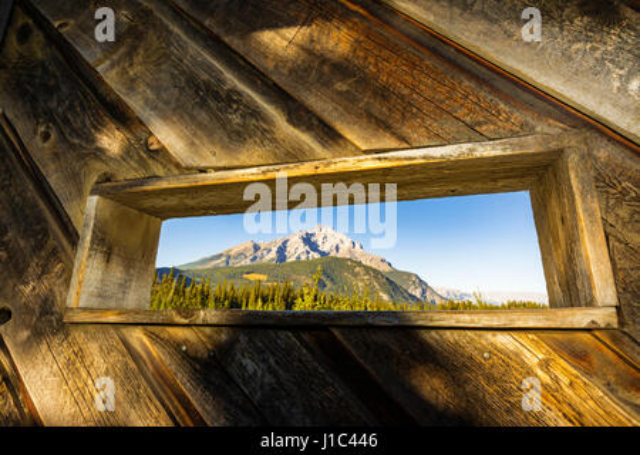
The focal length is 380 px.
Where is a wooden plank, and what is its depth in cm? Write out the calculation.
Location: (354, 316)
Edge pixels: (64, 316), (615, 316)
Span in pixels = 615 - 64 = 551 px
True span ~ 76.4 cm
Distance from the camera = focal length * true span / span in pixels = 380 * 76.4 / 551 = 52.7 cm
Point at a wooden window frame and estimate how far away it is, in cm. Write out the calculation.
Location: (416, 175)
Edge pixels: (78, 248), (599, 218)
Span in pixels = sqrt((599 - 78)**2 + (248 - 218)**2) = 522 px
True span ~ 86.9 cm
Distance from the camera = focal length * true span / span in pixels = 380 * 86.9 / 522 = 63.3 cm
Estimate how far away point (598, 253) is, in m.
0.51
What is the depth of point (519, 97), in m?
0.60
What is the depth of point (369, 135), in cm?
63.3
